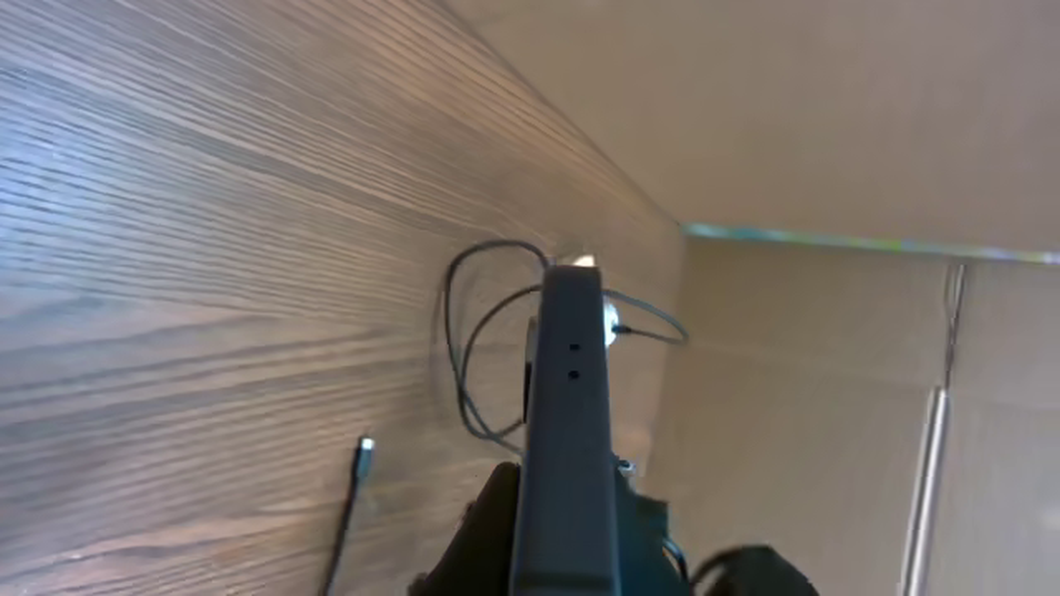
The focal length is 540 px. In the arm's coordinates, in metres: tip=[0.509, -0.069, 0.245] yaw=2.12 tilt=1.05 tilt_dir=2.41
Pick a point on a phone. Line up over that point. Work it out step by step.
Phone: at (568, 398)
Spot straight below the gripper: (9, 309)
Offset right in the image ≈ 0.000 m
Offset up in the image ≈ 0.019 m (measured parallel to the ground, though from here the point appears below the landing spot)
Image right, in the arm's axes = (cos(yaw), sin(yaw)) = (cos(2.12), sin(2.12)) = (-0.522, 0.853)
Image up, in the arm's axes = (-sin(yaw), cos(yaw)) = (-0.853, -0.522)
Move = offset right · image right + offset up · image up = 0.000 · (-0.522, 0.853) + 0.019 · (-0.853, -0.522) = (-0.016, -0.010) m
New position = tip + move = (0.509, -0.069) + (-0.016, -0.010) = (0.493, -0.079) m
Length of the move = √((-0.016)² + (-0.010)²) = 0.019 m
Already lined up (within 0.02 m)? 0.019 < 0.02, so yes
